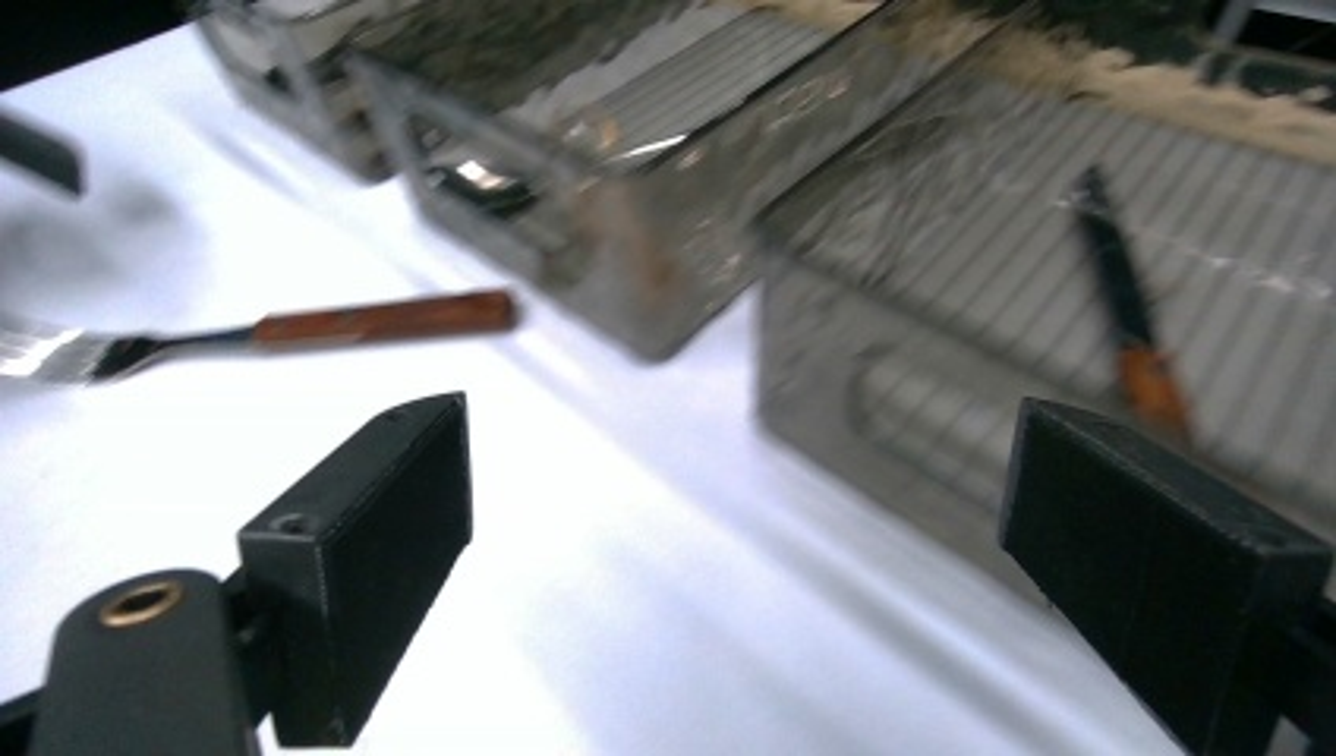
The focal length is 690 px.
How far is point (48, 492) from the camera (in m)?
0.226
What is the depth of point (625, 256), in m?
0.201
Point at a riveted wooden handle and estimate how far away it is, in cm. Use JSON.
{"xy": [461, 313], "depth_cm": 24.9}
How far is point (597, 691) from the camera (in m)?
0.170
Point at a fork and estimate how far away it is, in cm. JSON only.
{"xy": [48, 354], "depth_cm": 26.9}
